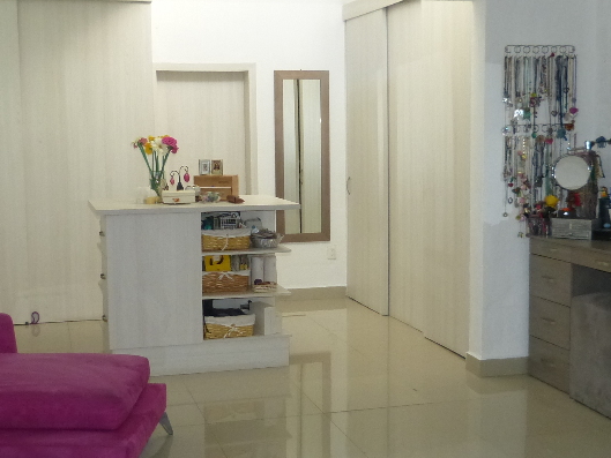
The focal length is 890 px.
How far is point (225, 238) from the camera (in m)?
5.520
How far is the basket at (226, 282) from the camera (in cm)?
562.5
